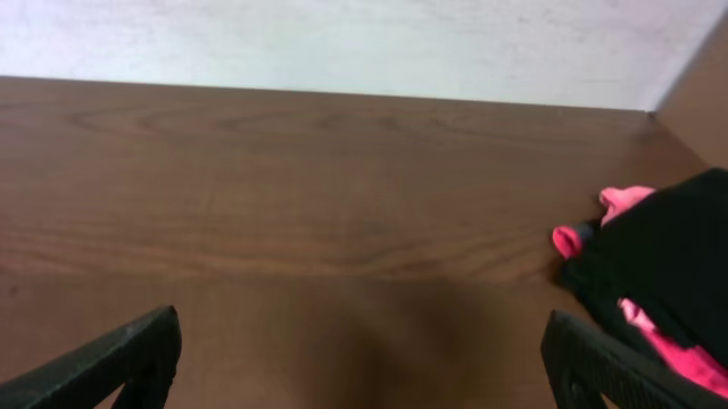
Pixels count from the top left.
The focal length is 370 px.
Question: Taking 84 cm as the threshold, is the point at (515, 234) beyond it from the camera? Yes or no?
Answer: no

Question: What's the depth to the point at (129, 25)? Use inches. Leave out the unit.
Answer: 19.8

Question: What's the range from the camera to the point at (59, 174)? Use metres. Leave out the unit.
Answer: 0.405

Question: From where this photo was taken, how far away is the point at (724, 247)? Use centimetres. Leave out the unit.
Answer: 31.3

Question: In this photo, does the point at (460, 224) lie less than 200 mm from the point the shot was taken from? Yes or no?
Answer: no

